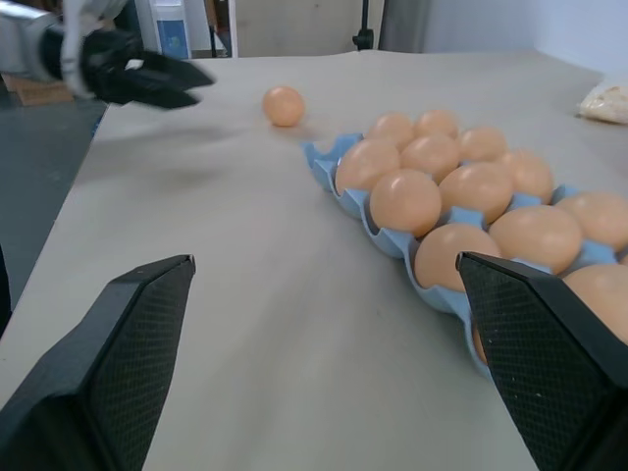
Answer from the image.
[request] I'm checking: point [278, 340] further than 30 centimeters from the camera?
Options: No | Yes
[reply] No
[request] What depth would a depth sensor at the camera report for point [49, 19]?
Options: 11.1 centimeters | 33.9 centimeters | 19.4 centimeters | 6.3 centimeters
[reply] 33.9 centimeters
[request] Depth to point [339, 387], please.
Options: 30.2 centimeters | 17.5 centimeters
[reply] 17.5 centimeters
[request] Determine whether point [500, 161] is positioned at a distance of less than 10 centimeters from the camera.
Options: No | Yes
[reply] No
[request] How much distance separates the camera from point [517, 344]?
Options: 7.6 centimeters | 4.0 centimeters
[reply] 7.6 centimeters
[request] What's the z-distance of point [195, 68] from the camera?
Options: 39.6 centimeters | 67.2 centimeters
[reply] 39.6 centimeters
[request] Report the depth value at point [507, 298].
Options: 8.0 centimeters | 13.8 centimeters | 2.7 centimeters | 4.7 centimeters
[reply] 8.0 centimeters
